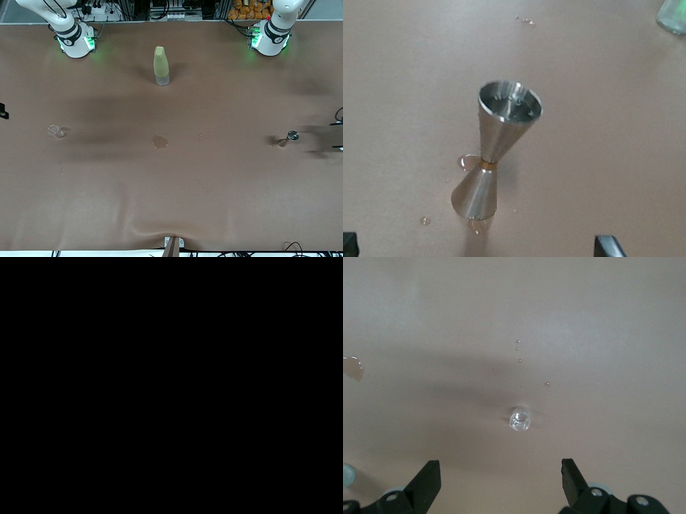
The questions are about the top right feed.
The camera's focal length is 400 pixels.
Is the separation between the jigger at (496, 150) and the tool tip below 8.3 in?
Yes.
